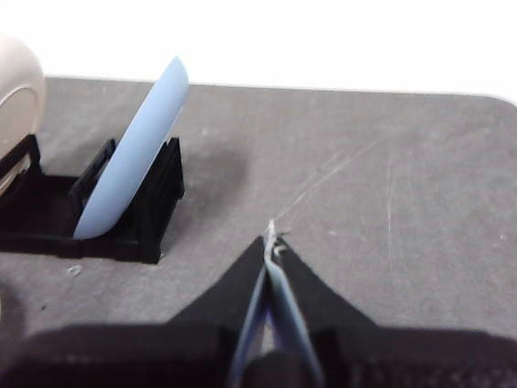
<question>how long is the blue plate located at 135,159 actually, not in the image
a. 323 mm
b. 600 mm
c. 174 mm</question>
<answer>c</answer>
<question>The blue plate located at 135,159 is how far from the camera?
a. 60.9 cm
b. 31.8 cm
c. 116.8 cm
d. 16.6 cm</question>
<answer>b</answer>
